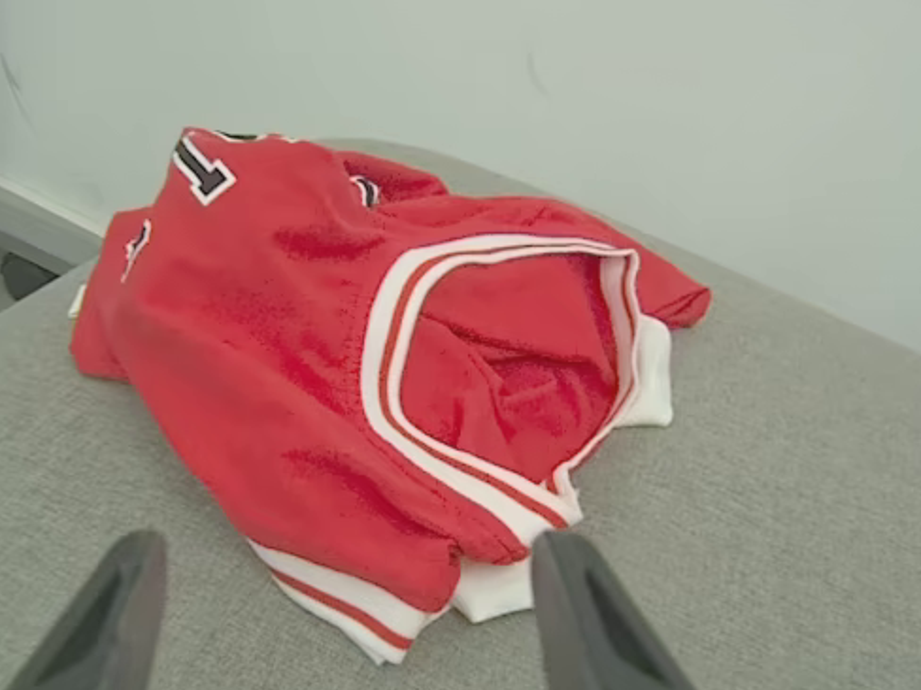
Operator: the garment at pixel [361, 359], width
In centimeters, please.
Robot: 15.7 cm
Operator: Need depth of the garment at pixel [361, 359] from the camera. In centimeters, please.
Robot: 28.2 cm
